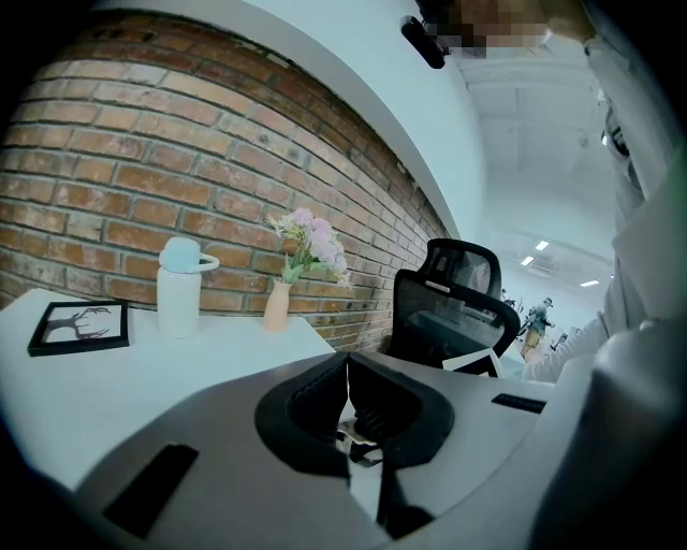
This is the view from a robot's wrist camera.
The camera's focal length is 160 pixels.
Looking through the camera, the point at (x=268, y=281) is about 42cm away.
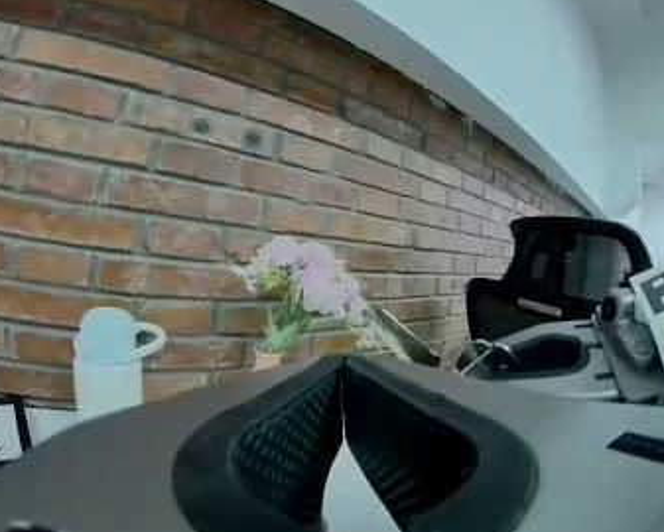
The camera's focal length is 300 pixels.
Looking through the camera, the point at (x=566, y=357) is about 19cm away.
